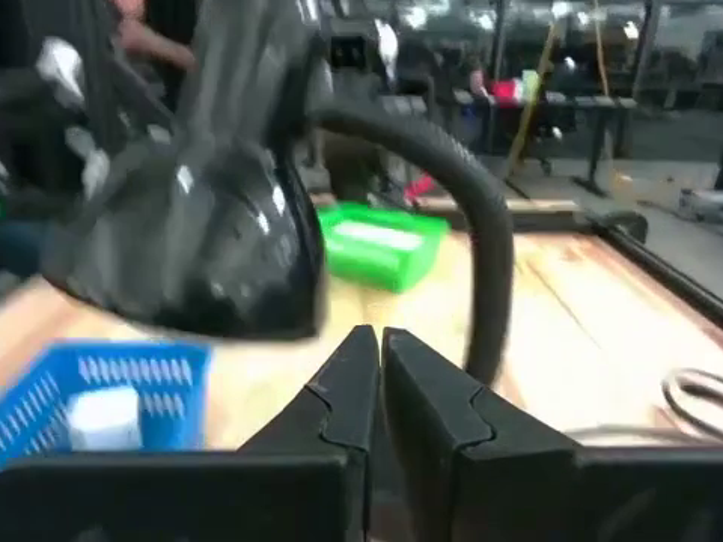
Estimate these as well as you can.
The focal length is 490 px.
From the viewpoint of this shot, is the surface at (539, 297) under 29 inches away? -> yes
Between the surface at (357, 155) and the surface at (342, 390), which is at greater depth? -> the surface at (357, 155)
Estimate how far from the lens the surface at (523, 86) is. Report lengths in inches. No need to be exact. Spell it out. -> one hundred sixty inches
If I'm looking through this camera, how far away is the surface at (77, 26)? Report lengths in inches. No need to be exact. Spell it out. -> twenty-five inches
